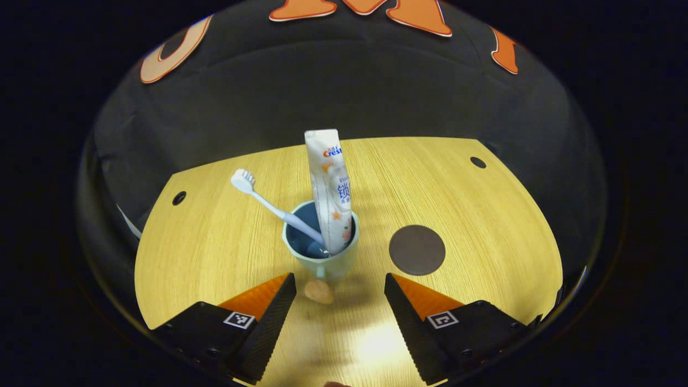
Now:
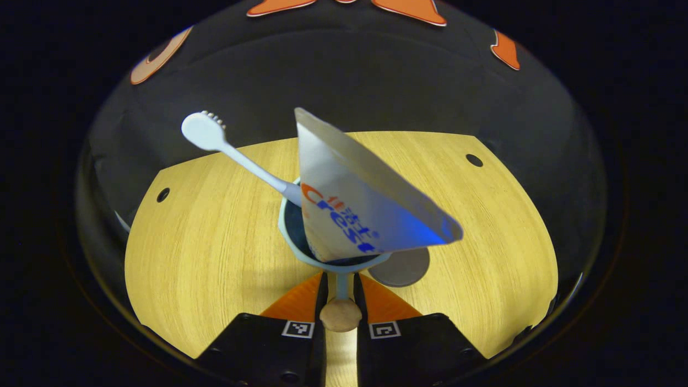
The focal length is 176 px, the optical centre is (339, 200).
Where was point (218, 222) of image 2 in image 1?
[239, 222]
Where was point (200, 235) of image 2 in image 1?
[223, 233]
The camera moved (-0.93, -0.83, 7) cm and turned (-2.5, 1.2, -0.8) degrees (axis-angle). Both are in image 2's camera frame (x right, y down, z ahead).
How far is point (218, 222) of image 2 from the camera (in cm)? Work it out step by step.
Same point in image 1: (239, 222)
Lens distortion: too large to triangulate
Estimated depth ≈ 23.3 cm
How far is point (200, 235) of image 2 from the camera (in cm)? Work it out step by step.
Same point in image 1: (223, 233)
Lens distortion: too large to triangulate
Estimated depth ≈ 21.6 cm
